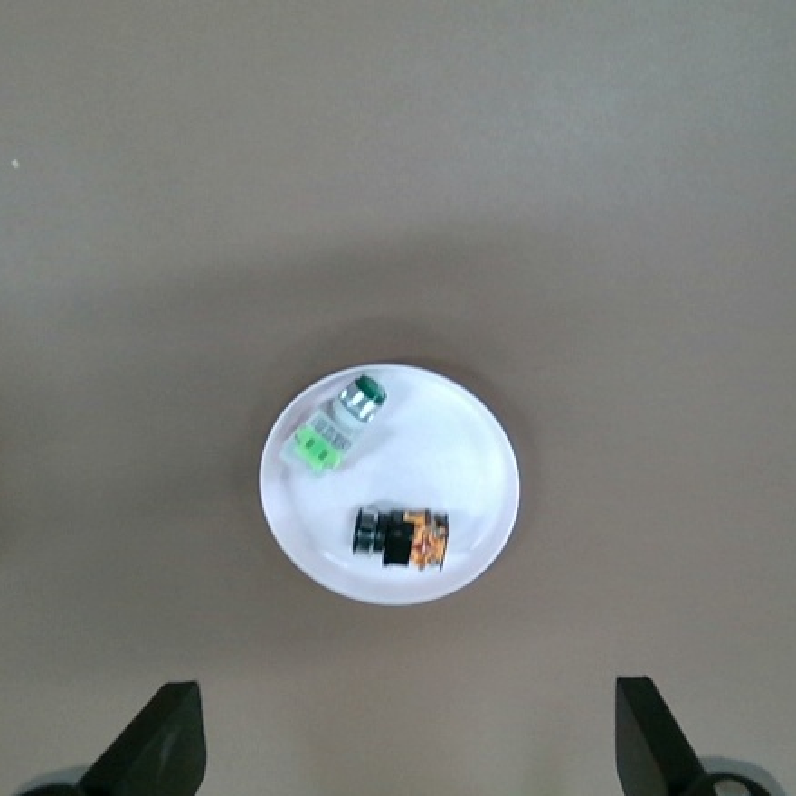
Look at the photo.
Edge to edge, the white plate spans 18.6 cm.
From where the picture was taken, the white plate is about 50.4 cm away.
